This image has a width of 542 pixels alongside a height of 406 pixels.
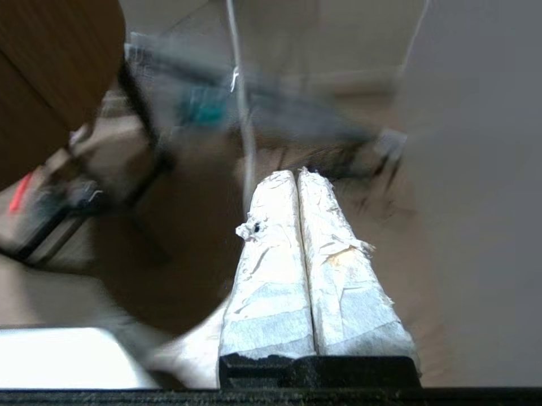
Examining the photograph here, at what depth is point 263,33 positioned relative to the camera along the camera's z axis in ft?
2.304

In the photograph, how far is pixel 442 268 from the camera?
0.667 m

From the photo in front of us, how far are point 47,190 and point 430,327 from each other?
2.775 feet

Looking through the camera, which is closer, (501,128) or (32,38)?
(32,38)

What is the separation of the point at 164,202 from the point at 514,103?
25.48 inches

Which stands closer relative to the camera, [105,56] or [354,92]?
[105,56]

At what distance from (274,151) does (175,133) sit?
23.2 cm

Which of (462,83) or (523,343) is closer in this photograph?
(523,343)

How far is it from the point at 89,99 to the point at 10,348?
319 mm

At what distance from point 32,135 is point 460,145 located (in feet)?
1.890

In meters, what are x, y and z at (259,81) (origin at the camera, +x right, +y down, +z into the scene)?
(-0.025, -0.253, 0.756)

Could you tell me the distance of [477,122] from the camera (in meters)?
0.527

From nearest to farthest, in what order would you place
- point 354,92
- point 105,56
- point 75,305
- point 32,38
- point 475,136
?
point 32,38, point 105,56, point 475,136, point 75,305, point 354,92

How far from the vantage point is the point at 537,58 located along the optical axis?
0.397 m

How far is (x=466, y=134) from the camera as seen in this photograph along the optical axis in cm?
55.8

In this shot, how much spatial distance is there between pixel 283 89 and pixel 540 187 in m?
0.513

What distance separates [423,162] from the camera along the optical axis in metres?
0.732

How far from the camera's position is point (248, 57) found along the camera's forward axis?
0.755 meters

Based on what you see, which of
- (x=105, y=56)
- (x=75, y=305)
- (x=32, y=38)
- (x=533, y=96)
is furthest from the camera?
(x=75, y=305)

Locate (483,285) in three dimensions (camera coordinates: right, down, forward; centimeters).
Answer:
(31.0, 12.1, 53.2)

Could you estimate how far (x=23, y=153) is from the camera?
30.7 cm

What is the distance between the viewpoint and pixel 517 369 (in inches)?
18.19

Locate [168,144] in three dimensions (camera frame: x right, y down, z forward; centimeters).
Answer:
(-20.8, -11.8, 73.2)
